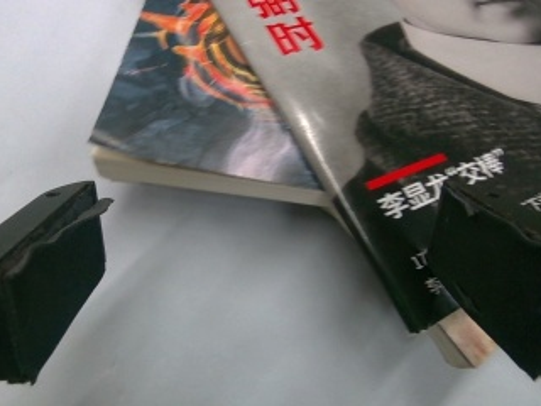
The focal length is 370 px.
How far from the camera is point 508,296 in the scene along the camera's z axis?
0.07m

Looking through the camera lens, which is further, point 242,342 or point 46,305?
point 242,342

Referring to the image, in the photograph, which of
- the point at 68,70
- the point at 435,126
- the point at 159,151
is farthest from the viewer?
the point at 68,70

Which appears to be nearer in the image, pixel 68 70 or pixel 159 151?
pixel 159 151

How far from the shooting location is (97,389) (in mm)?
101

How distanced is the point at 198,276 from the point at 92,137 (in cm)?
5.5

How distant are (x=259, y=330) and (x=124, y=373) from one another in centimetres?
4.2

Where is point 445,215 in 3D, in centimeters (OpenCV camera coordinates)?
(4.1, 0.3, 8.9)

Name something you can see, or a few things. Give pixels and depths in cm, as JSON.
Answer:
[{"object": "top magazine", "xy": [459, 109], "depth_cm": 13.1}]

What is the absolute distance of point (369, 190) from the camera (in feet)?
0.36

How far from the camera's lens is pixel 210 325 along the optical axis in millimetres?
115

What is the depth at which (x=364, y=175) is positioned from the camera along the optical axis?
11.3 centimetres

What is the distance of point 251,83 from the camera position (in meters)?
0.12

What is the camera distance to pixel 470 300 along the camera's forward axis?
0.08 metres

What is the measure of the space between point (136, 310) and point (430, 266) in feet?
0.28

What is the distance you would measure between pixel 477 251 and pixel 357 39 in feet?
0.31

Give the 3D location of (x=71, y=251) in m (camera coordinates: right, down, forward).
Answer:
(-0.042, 0.010, 0.075)

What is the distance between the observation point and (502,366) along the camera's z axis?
12.8 centimetres
